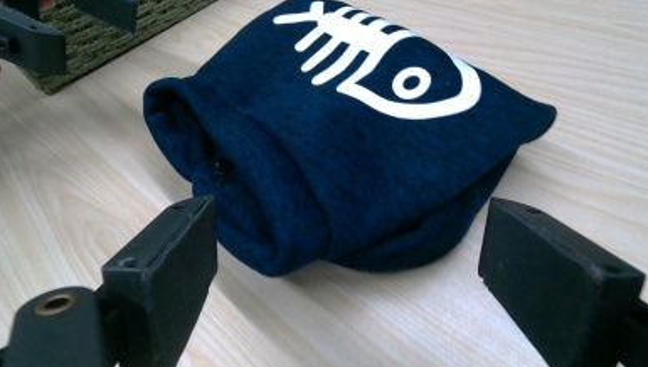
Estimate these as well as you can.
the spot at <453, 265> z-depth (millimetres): 182
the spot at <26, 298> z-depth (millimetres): 198
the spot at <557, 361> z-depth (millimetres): 68
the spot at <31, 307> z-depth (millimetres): 59
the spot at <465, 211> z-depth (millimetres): 178
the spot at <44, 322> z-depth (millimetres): 56
